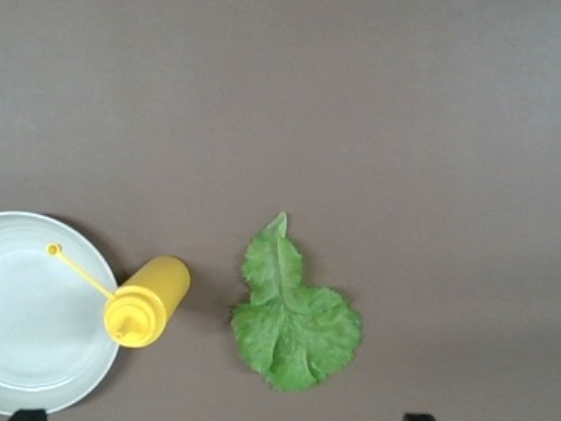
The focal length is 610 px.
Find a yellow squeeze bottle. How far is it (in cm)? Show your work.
Pixel: (139, 307)
Edges: (122, 284), (170, 316)
Size in pixels = sqrt((170 - 122)^2 + (316 - 284)^2) = 58 px
True size ≈ 4.3 cm
Distance = focal length * true size / size in pixels = 610 * 4.3 / 58 = 45.2 cm
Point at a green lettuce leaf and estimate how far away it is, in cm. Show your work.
Pixel: (299, 331)
Edges: (245, 259), (329, 375)
Size in pixels = sqrt((329 - 245)^2 + (375 - 259)^2) = 143 px
True size ≈ 14.0 cm
Distance = focal length * true size / size in pixels = 610 * 14.0 / 143 = 59.7 cm
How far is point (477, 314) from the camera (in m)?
0.588
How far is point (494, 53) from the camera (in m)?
0.566
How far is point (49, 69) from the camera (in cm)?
57.1
